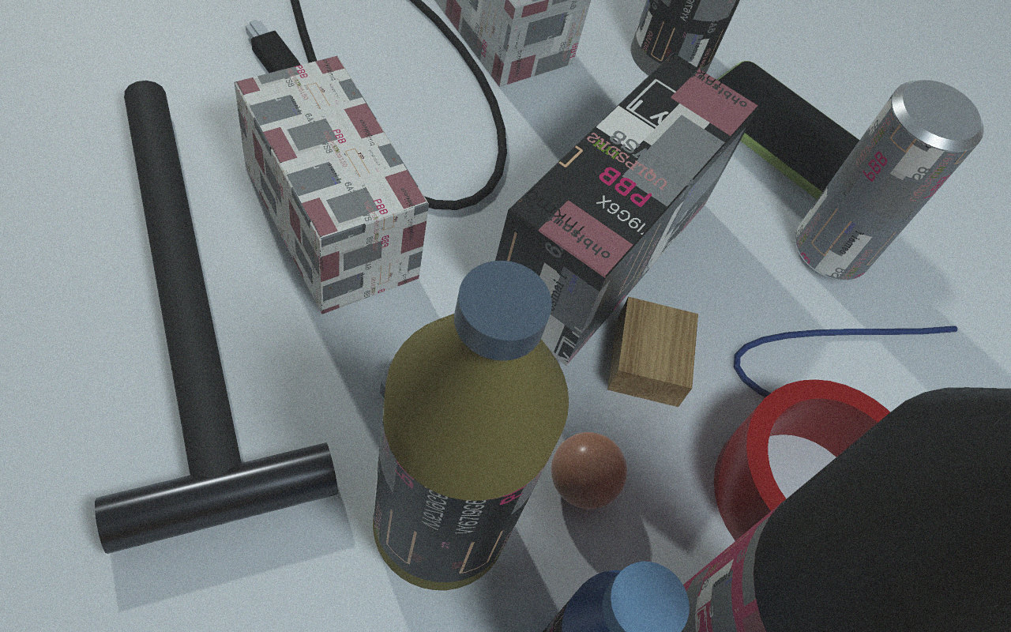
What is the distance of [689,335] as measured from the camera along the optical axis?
52.3 centimetres

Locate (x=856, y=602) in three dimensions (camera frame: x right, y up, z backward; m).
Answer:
(0.099, -0.081, -0.253)

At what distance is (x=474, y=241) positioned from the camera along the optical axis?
22.20 inches

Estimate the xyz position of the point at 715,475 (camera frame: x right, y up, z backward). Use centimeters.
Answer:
(11.7, -9.0, -50.3)

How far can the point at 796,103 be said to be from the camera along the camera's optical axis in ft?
2.19

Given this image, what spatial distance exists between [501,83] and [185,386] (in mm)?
312

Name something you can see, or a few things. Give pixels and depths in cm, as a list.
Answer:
- plug (270, 47): 60.7 cm
- box (623, 197): 47.7 cm

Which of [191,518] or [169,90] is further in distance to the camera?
[169,90]

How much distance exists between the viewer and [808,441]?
52.6 centimetres

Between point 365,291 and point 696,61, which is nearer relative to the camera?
point 365,291

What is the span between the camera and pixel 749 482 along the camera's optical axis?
458 millimetres

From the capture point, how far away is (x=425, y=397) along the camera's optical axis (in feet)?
1.03

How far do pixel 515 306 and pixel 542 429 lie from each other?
5.9 cm

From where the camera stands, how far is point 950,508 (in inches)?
8.97

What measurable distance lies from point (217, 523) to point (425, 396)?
0.18 meters

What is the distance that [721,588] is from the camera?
1.125ft

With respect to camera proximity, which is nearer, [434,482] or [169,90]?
[434,482]

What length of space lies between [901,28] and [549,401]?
0.59m
